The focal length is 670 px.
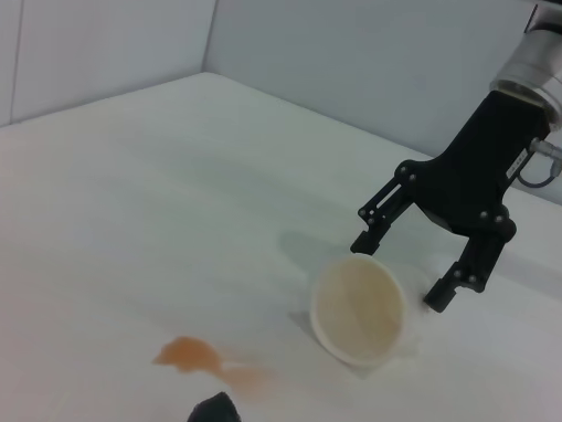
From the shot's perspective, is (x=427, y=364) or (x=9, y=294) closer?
(x=9, y=294)

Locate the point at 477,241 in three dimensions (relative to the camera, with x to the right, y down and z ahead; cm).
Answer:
(13.6, 2.1, 46.7)

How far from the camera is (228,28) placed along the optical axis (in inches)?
36.52

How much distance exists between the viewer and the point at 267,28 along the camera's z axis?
0.91 meters

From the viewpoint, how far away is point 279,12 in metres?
0.90

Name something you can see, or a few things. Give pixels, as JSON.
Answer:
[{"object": "clear plastic cup", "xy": [357, 310]}]

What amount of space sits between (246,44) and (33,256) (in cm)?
55.7

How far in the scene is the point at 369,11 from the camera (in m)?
0.86

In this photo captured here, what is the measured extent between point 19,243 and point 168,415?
177 millimetres

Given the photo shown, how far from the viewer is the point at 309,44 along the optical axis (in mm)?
898

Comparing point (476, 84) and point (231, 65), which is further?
point (231, 65)

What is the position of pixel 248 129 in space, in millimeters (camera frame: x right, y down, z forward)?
(-38, -95, 789)

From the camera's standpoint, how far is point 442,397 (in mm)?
440

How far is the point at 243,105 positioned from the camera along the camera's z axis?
0.86 m

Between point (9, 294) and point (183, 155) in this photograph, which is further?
point (183, 155)

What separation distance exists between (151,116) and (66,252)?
30.6 cm

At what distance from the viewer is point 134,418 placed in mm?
349

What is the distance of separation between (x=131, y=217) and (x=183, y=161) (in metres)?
0.14
